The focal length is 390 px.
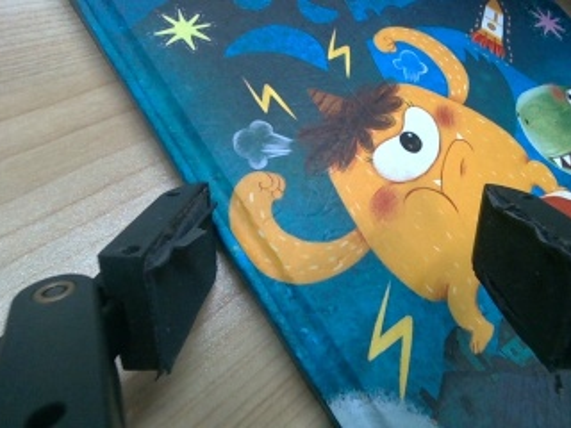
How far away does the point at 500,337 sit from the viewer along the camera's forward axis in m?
0.10

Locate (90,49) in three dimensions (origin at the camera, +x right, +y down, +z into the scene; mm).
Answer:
(-61, -52, 127)

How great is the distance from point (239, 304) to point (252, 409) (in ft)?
0.08

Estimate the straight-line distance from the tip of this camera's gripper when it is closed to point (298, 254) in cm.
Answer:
2.0

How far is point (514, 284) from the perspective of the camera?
7.8 centimetres

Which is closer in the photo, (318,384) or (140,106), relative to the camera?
(318,384)

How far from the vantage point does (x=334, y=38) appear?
144mm

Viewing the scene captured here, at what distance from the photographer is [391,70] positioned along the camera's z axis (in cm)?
14.4

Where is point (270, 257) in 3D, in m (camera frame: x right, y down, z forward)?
(-0.004, 0.011, 0.101)

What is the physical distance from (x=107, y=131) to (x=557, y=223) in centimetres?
11.7

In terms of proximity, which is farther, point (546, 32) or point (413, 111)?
point (546, 32)

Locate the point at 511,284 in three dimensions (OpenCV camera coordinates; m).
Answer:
(0.049, 0.015, 0.080)

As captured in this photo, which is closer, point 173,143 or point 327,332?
point 327,332

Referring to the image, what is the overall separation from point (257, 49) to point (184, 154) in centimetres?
4.8

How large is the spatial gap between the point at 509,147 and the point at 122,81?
13.6cm

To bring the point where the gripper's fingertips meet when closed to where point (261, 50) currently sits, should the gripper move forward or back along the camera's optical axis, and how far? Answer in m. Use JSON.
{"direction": "forward", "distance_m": 0.028}

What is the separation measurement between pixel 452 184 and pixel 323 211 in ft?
0.16

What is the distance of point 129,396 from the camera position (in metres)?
0.09

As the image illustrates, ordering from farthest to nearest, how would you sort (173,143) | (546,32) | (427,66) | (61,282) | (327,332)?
1. (546,32)
2. (427,66)
3. (173,143)
4. (327,332)
5. (61,282)

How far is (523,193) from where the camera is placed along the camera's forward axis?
0.09 m

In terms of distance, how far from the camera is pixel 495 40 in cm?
16.7

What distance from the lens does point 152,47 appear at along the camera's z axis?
126mm

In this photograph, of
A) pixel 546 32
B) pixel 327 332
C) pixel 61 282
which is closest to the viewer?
pixel 61 282

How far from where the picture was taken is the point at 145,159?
116 millimetres

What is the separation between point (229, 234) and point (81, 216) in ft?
0.13

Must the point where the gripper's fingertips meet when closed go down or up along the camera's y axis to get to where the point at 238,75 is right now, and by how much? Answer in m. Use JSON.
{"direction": "up", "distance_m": 0.039}

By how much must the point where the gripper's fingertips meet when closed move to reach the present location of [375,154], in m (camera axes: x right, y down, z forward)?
(0.013, -0.014, 0.012)
